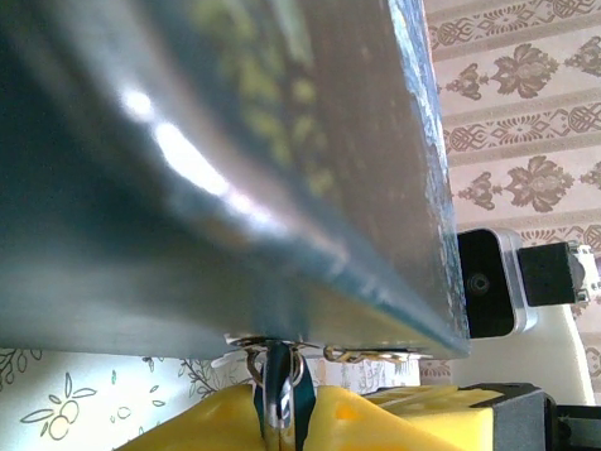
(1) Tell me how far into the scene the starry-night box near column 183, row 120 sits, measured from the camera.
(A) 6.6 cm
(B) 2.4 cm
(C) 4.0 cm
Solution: C
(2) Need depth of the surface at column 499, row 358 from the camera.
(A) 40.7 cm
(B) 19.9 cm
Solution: B
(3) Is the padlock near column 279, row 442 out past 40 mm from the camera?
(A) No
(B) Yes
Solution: B
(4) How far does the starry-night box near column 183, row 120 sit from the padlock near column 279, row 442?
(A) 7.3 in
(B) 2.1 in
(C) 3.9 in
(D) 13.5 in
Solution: B
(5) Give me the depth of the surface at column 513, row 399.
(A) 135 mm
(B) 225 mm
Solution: A
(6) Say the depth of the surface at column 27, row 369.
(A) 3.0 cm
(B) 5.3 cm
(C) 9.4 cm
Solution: C
